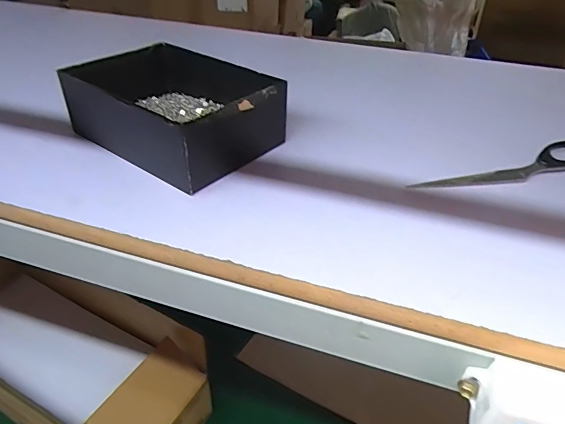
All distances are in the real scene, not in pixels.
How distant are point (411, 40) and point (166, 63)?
155.5 centimetres

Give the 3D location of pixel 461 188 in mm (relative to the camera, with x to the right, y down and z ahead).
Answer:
(139, -18, 342)

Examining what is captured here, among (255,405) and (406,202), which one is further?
(255,405)

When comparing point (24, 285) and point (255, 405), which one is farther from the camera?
point (255, 405)

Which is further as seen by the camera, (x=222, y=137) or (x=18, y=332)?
(x=18, y=332)

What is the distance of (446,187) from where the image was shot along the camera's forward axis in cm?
34.4

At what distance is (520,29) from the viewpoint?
6.407ft

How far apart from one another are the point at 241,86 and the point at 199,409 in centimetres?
59.7

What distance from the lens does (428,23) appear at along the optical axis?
1635 millimetres

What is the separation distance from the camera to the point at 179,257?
280mm

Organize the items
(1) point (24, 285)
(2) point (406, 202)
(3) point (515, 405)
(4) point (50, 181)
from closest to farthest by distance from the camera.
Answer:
(3) point (515, 405) < (2) point (406, 202) < (4) point (50, 181) < (1) point (24, 285)

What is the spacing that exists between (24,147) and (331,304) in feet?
1.281

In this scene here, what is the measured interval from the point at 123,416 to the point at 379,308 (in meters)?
0.568

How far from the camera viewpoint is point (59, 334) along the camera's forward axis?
39.71 inches

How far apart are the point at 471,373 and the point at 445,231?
137 mm

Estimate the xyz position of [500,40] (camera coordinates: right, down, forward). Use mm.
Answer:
(991, -778, 1999)

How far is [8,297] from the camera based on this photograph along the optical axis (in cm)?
88.7

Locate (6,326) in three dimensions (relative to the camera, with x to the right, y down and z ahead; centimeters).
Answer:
(-58.9, 24.4, 94.1)

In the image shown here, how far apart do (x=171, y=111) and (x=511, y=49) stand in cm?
207.5

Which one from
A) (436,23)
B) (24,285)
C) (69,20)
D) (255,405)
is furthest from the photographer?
(436,23)

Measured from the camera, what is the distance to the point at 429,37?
1.663m

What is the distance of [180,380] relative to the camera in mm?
710

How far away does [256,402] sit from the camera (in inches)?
37.31
